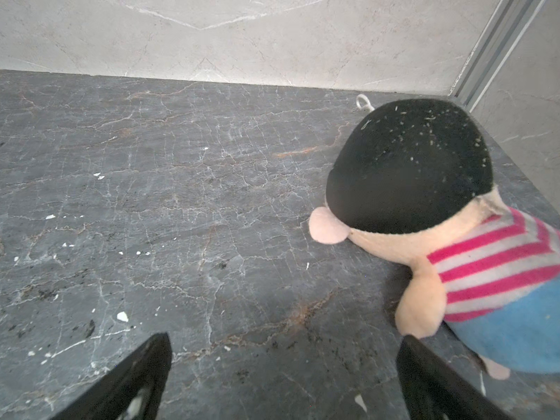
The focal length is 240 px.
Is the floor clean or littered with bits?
Littered with small white bits

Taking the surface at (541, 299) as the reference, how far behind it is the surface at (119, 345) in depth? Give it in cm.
4.0

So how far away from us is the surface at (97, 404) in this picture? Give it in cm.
6.2

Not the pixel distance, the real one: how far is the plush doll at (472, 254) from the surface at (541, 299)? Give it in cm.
3.2

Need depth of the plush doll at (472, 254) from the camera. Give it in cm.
12.8

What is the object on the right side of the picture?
It is a soft plush doll with black hair, a pink-and-white striped top and blue bottoms.

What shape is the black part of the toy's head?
Rounded, like a dome

